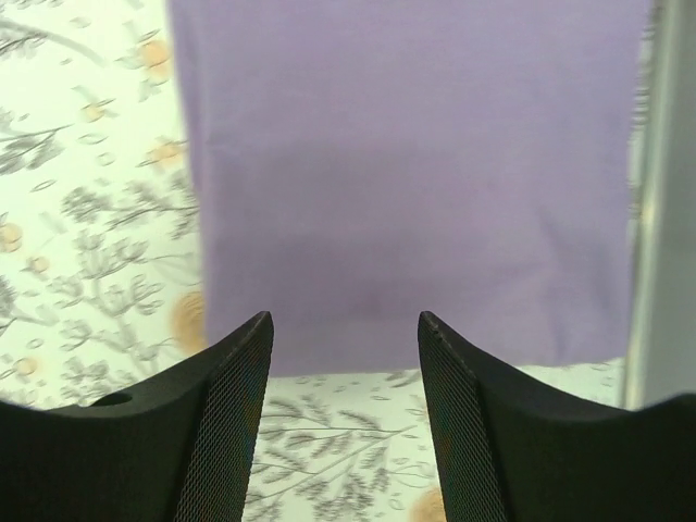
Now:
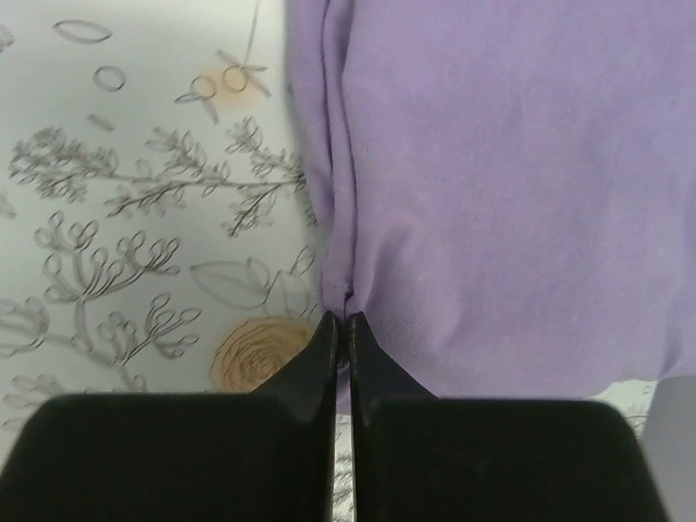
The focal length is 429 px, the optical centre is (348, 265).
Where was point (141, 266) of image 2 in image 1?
[127, 258]
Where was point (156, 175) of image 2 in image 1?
[131, 207]
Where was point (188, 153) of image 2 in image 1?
[147, 193]
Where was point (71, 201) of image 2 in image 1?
[90, 224]
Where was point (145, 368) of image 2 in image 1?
[132, 319]
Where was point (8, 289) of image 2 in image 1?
[63, 271]
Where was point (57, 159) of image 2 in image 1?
[83, 202]
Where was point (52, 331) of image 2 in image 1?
[84, 294]
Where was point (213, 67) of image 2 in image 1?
[157, 145]
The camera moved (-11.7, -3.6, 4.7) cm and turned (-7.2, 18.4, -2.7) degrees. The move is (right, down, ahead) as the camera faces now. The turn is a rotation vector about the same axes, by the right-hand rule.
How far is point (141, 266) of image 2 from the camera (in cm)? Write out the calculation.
In image 1: (127, 258)
Lens distortion: small
Corrected for the turn = (127, 258) rotated by (7.2, -18.4, 2.7) degrees = (-94, 176)
Shift in x = -94 - 141 = -235 px
Pixels from centre = -94 - 348 = -442 px
Depth = (focal length × move right - pixels from centre × move ahead) / shift = (429 × (-11.7) - (-442) × 4.7) / (-235) = (-5019.3 - (-2077.4)) / (-235) = -2941.9 / (-235) = 12.5 cm
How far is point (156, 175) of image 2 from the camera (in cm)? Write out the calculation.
In image 1: (131, 207)
Lens distortion: small
Corrected for the turn = (131, 207) rotated by (7.2, -18.4, 2.7) degrees = (-91, 109)
Shift in x = -91 - 156 = -247 px
Pixels from centre = -91 - 348 = -439 px
Depth = (focal length × move right - pixels from centre × move ahead) / shift = (429 × (-11.7) - (-439) × 4.7) / (-247) = (-5019.3 - (-2063.3)) / (-247) = -2956 / (-247) = 12.0 cm
